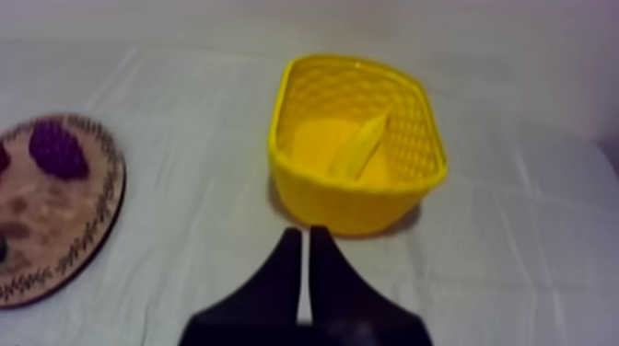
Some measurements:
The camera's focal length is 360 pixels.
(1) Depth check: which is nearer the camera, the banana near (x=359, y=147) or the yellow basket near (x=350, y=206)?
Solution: the yellow basket
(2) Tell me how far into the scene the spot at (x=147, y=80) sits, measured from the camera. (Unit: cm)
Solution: 51 centimetres
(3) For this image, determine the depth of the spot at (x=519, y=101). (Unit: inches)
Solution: 24 inches
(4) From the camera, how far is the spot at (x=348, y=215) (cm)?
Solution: 35 centimetres
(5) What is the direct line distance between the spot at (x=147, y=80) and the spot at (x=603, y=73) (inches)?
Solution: 34 inches
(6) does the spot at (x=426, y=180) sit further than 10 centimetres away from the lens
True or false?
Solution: true
